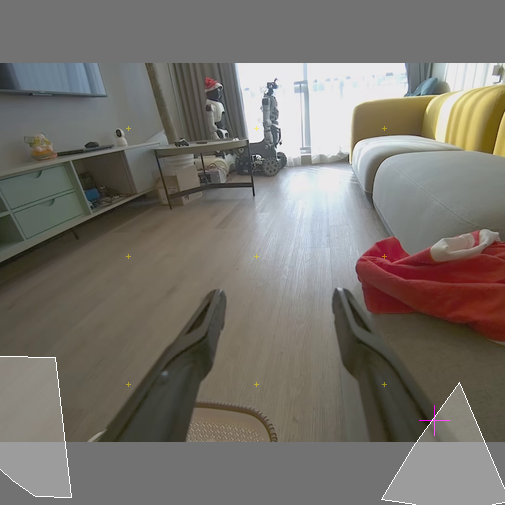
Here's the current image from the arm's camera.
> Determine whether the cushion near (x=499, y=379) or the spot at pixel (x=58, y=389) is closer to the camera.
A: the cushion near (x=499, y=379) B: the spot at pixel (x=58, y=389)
A
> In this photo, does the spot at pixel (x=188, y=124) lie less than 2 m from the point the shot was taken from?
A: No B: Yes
A
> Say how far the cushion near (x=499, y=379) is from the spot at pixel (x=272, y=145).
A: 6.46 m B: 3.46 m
B
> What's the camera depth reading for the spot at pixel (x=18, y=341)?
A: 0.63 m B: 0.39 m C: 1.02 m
C
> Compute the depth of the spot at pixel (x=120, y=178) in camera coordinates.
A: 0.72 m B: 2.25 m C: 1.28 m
B
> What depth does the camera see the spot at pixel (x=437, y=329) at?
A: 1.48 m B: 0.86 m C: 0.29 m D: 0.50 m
C
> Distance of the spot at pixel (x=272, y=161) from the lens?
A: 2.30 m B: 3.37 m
B
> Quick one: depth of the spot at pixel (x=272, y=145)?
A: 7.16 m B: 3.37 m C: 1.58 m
B
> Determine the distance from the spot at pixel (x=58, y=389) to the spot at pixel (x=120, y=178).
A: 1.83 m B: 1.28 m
A
